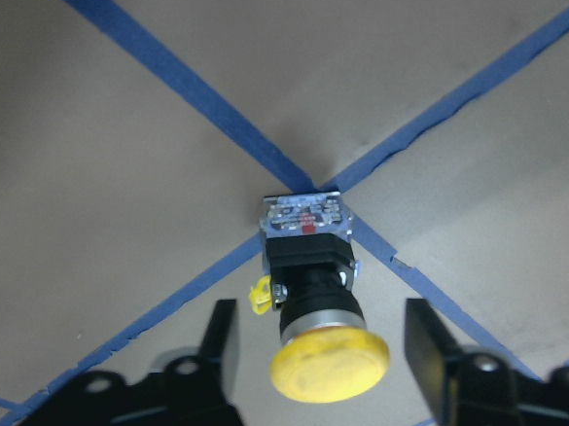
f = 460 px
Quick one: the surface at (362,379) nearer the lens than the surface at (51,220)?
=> yes
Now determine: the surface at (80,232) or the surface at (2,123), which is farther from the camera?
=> surface at (80,232)
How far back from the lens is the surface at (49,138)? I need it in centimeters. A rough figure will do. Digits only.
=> 22
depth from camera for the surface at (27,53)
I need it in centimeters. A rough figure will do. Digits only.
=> 19
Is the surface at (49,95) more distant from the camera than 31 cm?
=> no
